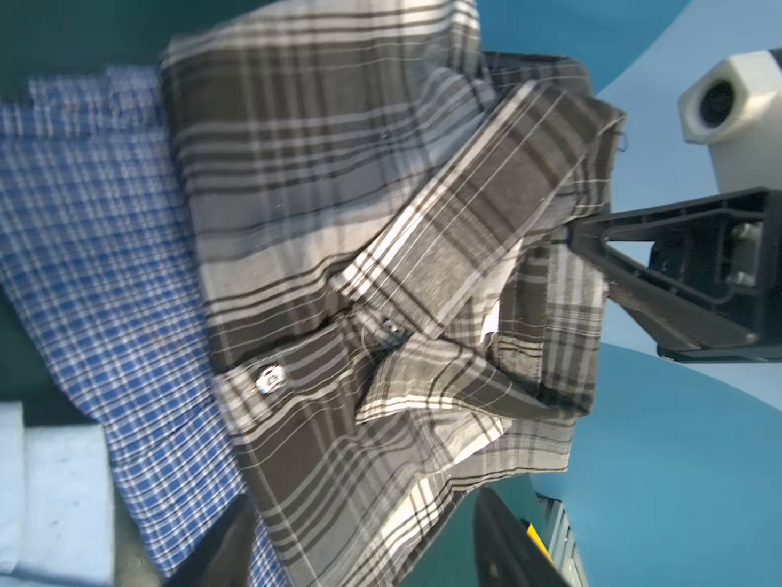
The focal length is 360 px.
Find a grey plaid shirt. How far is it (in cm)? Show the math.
Position in the image: (329, 196)
Opposite edges: (205, 307), (564, 245)
Size in pixels = sqrt((564 - 205)^2 + (307 - 245)^2) = 364 px
True size ≈ 16.6 cm
Distance = focal length * true size / size in pixels = 360 * 16.6 / 364 = 16.4 cm
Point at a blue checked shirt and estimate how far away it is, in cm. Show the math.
Position in the image: (80, 213)
Opposite edges: (36, 79), (123, 498)
Size in pixels = sqrt((123 - 36)^2 + (498 - 79)^2) = 428 px
True size ≈ 16.4 cm
Distance = focal length * true size / size in pixels = 360 * 16.4 / 428 = 13.8 cm
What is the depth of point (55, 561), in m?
0.133
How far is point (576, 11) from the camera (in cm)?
29.7
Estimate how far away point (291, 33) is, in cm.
15.0
